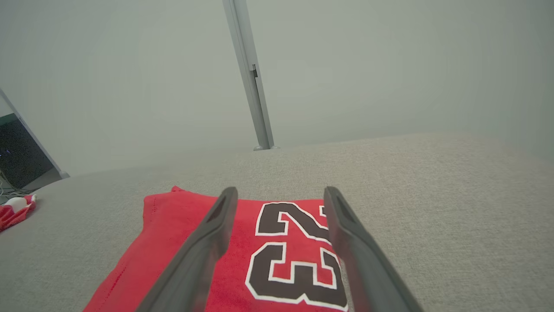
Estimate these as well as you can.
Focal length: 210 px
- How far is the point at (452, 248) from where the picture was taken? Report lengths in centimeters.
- 18.2 cm
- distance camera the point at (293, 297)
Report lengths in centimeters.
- 14.0 cm
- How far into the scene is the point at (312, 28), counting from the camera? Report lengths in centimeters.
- 54.9 cm
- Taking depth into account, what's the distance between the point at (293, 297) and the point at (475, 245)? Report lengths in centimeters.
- 17.1 cm
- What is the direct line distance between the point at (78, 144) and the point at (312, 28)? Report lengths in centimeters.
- 99.8 cm
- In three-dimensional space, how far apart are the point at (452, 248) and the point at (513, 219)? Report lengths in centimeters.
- 8.3 cm
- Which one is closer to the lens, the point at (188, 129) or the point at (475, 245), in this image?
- the point at (475, 245)
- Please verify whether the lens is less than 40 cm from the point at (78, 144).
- no
